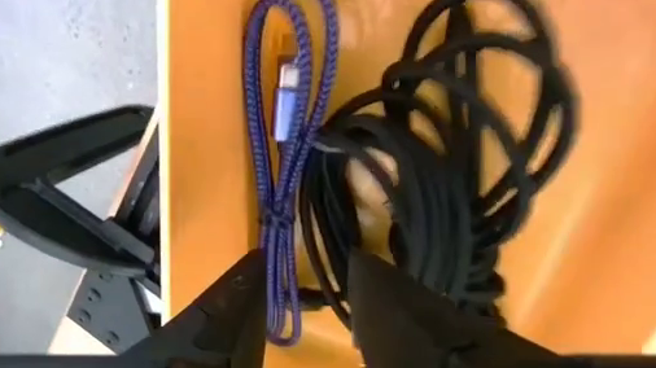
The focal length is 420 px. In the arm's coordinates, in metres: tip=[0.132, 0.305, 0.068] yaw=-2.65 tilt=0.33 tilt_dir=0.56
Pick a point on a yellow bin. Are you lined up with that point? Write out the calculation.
Yellow bin: pixel (593, 261)
Spot straight below the gripper: (343, 208)
Error right in the picture ≈ 0.087 m
Error up in the picture ≈ -0.016 m
Picture right, in the arm's axes = (cos(yaw), sin(yaw)) = (cos(-2.65), sin(-2.65)) = (-0.882, -0.472)
Picture up, in the arm's axes = (-sin(yaw), cos(yaw)) = (0.472, -0.882)
Move = error right × picture right + error up × picture up = 0.087 × (-0.882, -0.472) + (-0.016) × (0.472, -0.882) = (-0.084, -0.027) m
Goal = tip + move = (0.132, 0.305) + (-0.084, -0.027) = (0.048, 0.278) m
Length of the move = √((-0.084)² + (-0.027)²) = 0.088 m
Lined up (within 0.02 m)? 0.088 ≥ 0.02, so no
